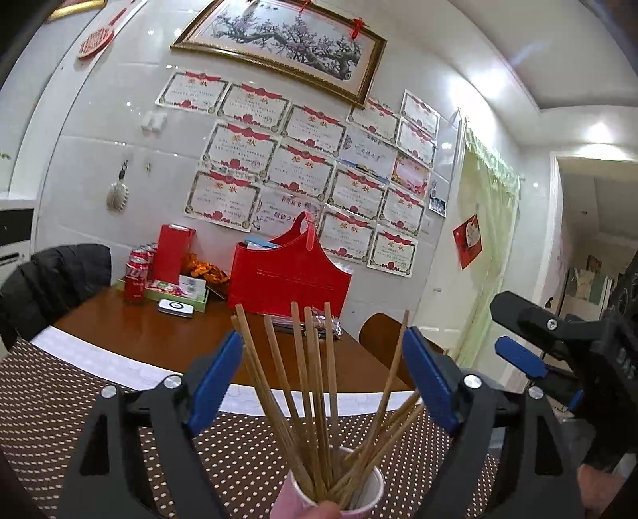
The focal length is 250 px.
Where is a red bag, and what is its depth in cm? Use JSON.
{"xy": [287, 275], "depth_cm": 80.2}
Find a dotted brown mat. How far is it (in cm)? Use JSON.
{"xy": [247, 455], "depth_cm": 23.7}
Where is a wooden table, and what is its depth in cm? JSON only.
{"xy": [119, 319], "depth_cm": 40.7}
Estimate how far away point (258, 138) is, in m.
0.87
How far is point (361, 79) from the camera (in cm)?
93.6
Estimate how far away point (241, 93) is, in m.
0.79
